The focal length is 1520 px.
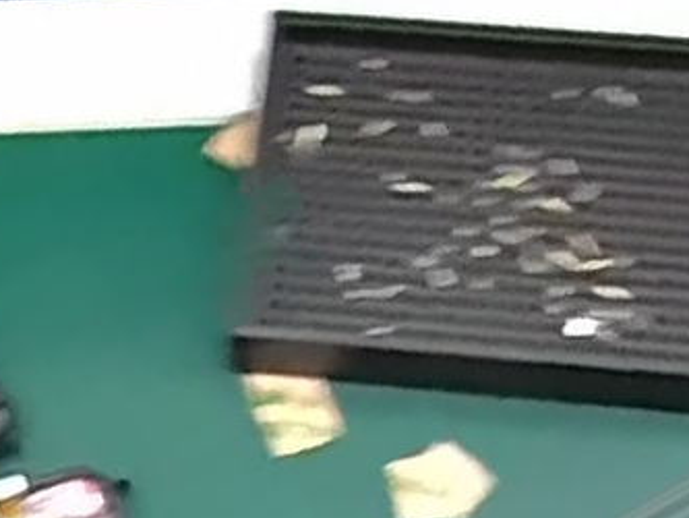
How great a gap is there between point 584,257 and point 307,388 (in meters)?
0.073

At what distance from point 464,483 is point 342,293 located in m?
0.053

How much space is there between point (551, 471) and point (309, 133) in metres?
0.102

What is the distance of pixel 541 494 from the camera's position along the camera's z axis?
14.54 inches

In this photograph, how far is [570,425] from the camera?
14.73 inches

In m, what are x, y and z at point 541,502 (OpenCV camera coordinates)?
(0.047, 0.058, 0.368)

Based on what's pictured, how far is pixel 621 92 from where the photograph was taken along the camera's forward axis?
1.288 feet

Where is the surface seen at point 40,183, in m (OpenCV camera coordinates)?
(-0.079, -0.020, 0.394)

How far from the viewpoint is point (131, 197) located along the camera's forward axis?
393 mm

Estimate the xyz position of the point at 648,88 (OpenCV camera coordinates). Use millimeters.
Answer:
(76, -43, 392)

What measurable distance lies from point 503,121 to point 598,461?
8.7 cm

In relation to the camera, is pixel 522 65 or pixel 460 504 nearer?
pixel 460 504

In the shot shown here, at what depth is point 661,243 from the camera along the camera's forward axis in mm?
376

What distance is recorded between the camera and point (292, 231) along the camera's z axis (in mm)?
372

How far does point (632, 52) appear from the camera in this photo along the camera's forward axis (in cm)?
39.7

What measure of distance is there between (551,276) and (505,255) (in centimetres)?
1.2

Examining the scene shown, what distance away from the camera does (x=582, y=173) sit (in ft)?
1.248

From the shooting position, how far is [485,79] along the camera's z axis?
0.393m

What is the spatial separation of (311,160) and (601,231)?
73mm
